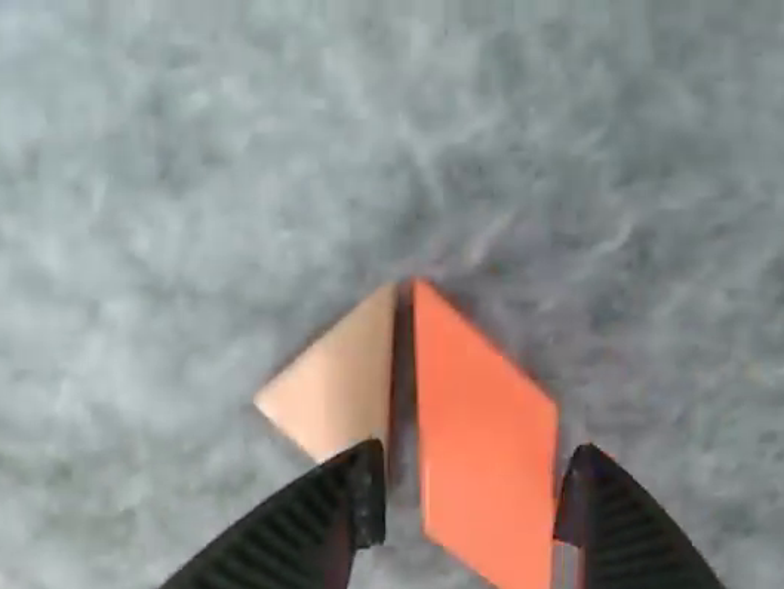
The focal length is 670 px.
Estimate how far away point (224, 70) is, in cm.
11.2
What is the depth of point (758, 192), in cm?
11.7
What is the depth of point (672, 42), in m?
0.11
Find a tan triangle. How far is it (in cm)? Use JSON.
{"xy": [332, 387], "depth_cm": 12.3}
